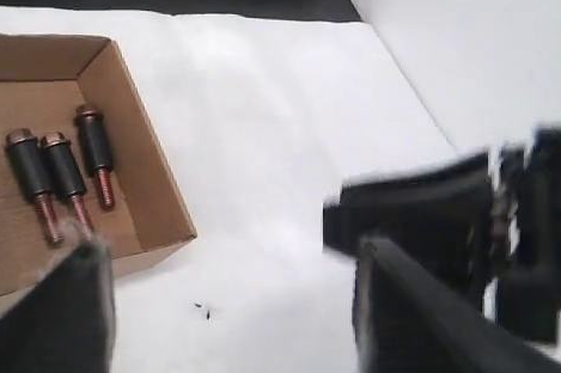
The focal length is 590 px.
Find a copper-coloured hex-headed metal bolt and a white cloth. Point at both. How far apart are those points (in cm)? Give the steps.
Copper-coloured hex-headed metal bolt: at (23, 152), depth: about 35.9 cm
White cloth: at (269, 110), depth: about 55.5 cm
Difference across the image: about 16.6 cm
Depth difference = 55.5 - 35.9 = 19.6 cm
Straight-line distance = sqrt(difference across the image^2 + depth difference^2) = sqrt(16.6^2 + 19.6^2) = 25.7 cm
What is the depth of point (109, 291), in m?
0.095
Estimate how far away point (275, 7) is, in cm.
67.2
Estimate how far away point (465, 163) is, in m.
0.293
